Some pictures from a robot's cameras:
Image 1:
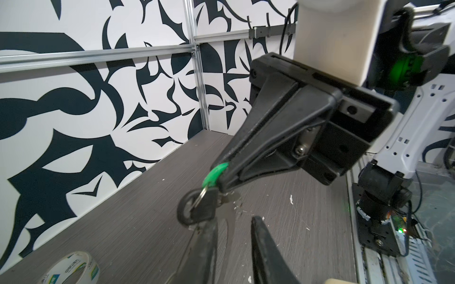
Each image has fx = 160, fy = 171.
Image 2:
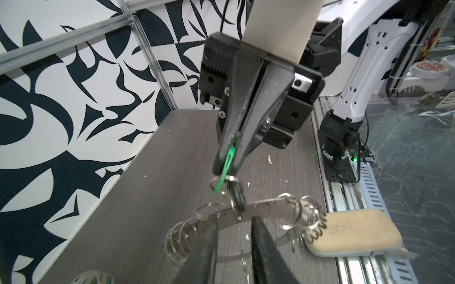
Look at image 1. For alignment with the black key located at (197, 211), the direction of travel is left.
